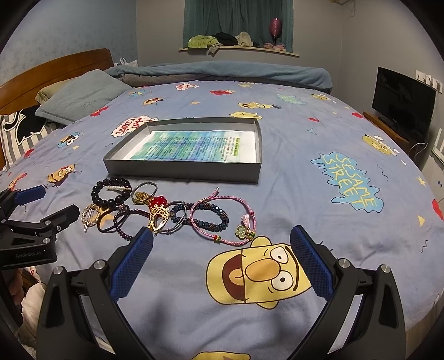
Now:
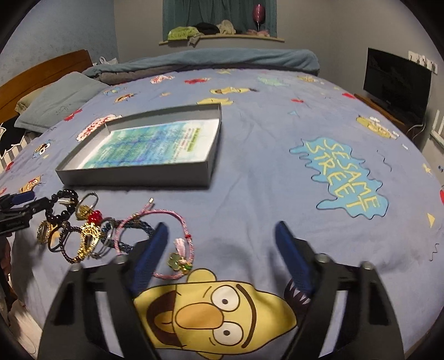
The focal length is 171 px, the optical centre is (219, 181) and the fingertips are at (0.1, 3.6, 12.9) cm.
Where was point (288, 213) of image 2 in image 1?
[311, 202]
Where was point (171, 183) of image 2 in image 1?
[227, 178]
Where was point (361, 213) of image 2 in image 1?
[362, 208]
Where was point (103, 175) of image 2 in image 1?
[159, 168]
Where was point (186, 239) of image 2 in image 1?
[251, 215]
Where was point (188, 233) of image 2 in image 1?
[252, 211]
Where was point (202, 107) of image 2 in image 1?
[240, 120]
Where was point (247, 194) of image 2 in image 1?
[285, 188]
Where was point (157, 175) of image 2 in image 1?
[215, 171]
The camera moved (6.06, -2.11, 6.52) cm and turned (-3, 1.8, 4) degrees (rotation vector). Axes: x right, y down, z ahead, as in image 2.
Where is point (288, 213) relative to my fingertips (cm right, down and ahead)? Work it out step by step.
In image 1: (311, 202)
Lens distortion: noticeable, but triangulation still works here
Without the rotation = (311, 202) rotated by (3, -1.8, -4) degrees = (305, 187)
Shift in y = 187 - 213 = -26 px
Pixels from centre = 187 - 181 = 6 px
Depth = (focal length · move down - pixels from centre · move ahead) / shift = (171 · (-2.11) - 6 · 6.52) / (-26) = (-360.81 - 39.12) / (-26) = -399.93 / (-26) = 15.4 cm
Right of the camera ≈ 6.6 cm
Down from the camera ≈ 3.1 cm
Offset = (right, down, depth) - fingertips = (6.6, 3.1, 15.4) - (0.1, 3.6, 12.9) = (6.5, -0.5, 2.5) cm
Between the fingers? no
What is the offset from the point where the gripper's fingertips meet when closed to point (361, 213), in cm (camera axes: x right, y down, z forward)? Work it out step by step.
In image 1: (362, 208)
Lens distortion: too large to triangulate
Depth by eye ≈ 14.7 cm
Right of the camera ≈ 16.8 cm
Down from the camera ≈ 3.8 cm
Offset = (right, down, depth) - fingertips = (16.8, 3.8, 14.7) - (0.1, 3.6, 12.9) = (16.7, 0.2, 1.8) cm
Between the fingers? no
